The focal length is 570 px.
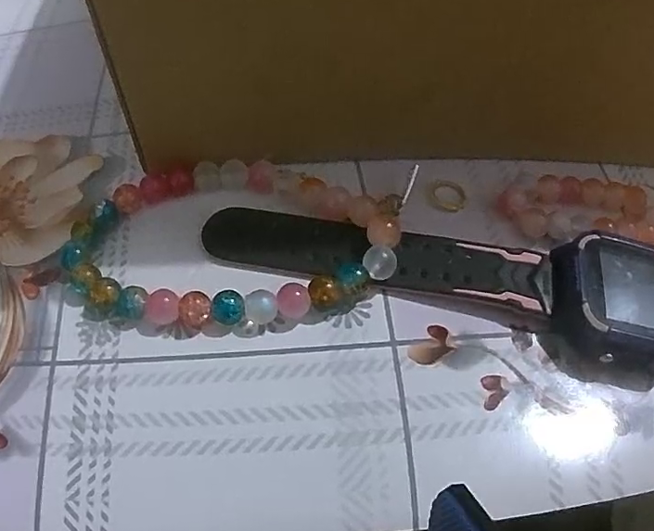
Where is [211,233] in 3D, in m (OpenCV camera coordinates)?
(-0.036, -0.010, 0.178)

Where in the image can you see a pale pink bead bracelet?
(565,205)

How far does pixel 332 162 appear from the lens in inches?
7.87

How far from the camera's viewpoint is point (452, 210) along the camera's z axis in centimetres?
19.0

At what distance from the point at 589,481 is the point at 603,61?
129 mm

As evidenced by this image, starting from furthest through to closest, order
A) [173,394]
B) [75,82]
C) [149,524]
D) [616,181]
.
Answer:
[75,82]
[616,181]
[173,394]
[149,524]

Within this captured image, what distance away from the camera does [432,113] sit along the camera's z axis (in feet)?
0.605

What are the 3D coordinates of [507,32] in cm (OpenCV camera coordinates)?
(5.7, -7.1, 15.8)

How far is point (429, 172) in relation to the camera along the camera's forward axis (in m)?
0.199

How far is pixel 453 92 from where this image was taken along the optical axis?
17.7 cm

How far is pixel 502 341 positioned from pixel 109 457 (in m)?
0.117

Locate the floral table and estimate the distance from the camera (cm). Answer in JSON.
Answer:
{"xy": [204, 425], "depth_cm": 14.5}

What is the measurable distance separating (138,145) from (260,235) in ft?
0.172

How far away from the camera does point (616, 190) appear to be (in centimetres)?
19.2

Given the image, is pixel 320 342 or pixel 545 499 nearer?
pixel 545 499

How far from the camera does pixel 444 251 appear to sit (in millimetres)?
174

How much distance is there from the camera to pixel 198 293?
6.26 inches

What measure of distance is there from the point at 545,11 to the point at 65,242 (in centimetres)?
17.1

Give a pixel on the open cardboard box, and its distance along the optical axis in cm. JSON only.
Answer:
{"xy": [444, 19], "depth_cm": 15.3}

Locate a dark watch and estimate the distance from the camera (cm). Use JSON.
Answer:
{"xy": [618, 297], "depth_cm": 15.7}

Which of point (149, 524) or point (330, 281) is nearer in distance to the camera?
point (149, 524)

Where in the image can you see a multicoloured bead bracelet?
[204,303]
